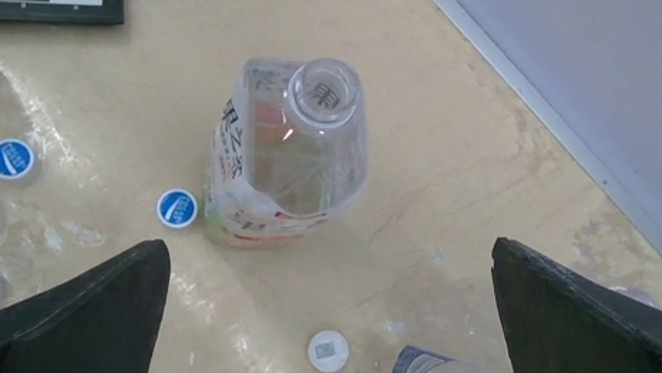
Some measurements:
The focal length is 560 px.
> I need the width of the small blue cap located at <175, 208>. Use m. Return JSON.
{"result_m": 0.028}
